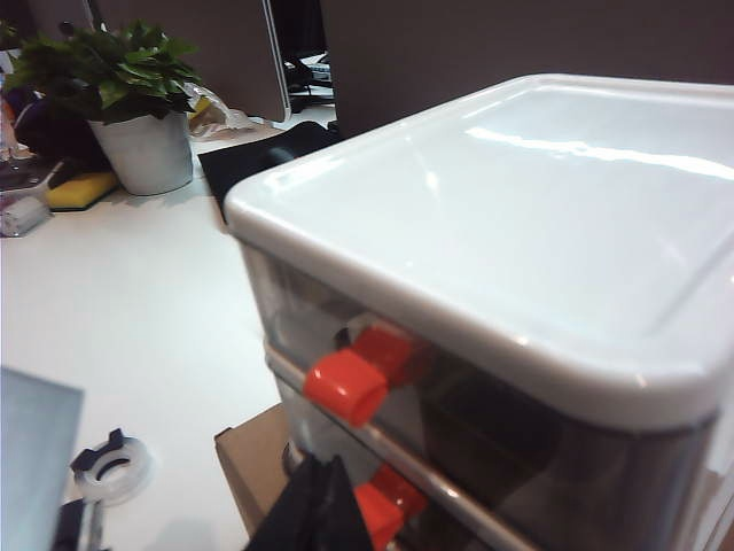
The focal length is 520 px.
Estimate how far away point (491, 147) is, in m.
0.16
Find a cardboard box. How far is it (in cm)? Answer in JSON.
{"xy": [250, 447], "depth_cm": 27.4}
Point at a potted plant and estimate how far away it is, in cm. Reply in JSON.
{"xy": [120, 79], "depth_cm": 74.1}
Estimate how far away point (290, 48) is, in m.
1.25
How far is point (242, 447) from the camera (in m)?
0.27
